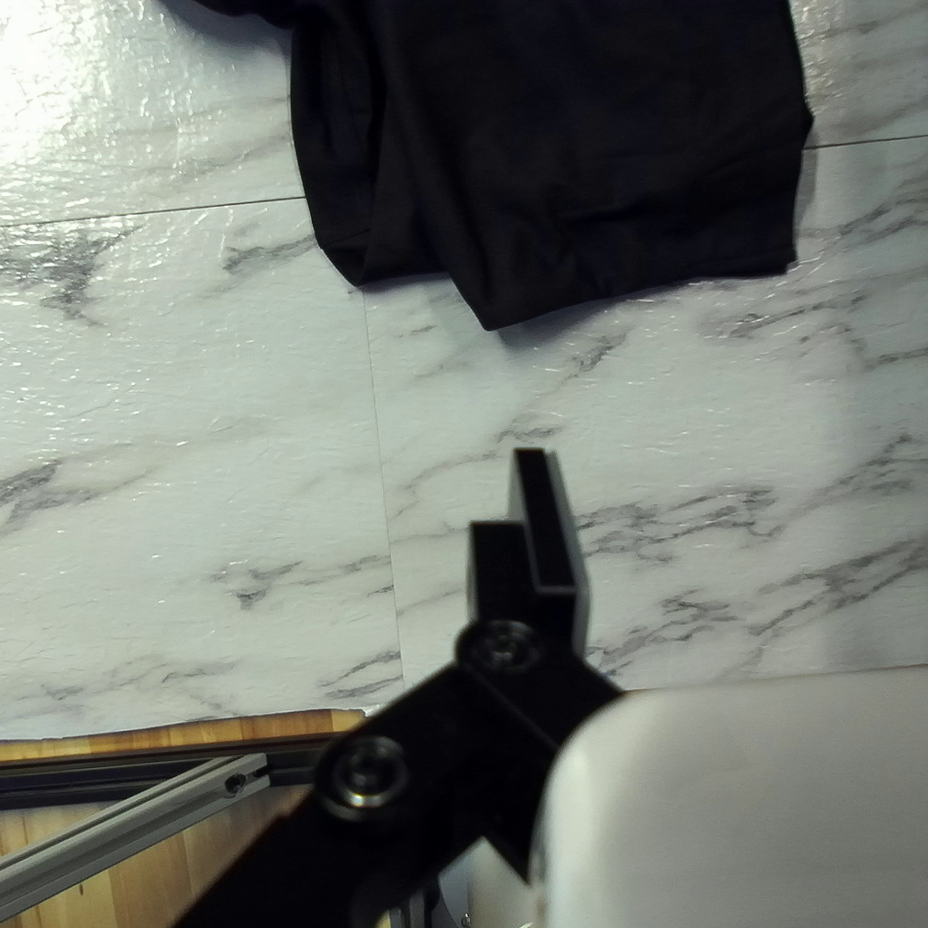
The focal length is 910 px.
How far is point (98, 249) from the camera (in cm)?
45.8
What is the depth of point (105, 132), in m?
0.449
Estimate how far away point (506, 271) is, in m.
0.449
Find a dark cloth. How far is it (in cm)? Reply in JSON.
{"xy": [552, 140], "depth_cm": 44.8}
